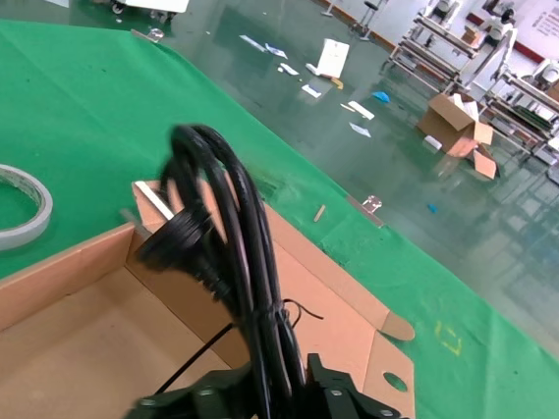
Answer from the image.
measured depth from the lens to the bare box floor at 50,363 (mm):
257
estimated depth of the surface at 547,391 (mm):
519
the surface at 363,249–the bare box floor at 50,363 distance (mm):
413
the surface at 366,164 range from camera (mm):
3043
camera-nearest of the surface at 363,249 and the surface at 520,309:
surface at 363,249
